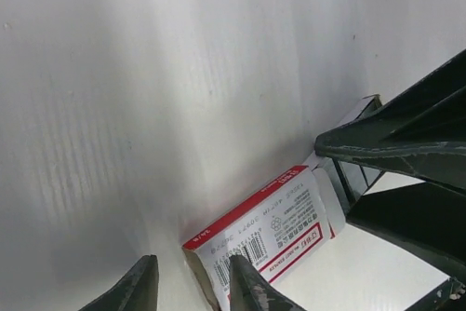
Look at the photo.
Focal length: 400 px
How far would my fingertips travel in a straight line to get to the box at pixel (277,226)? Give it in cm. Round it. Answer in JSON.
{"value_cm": 5}
